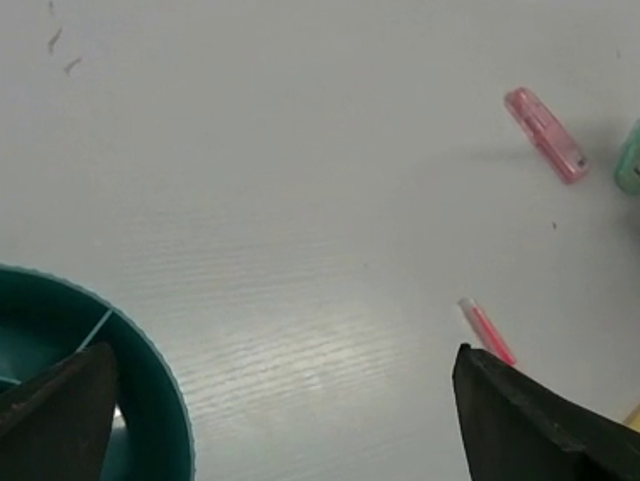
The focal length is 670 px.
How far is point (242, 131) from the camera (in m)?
0.41
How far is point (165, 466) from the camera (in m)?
0.28
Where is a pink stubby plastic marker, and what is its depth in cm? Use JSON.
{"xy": [546, 131], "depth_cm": 50.8}
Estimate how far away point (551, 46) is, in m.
0.55
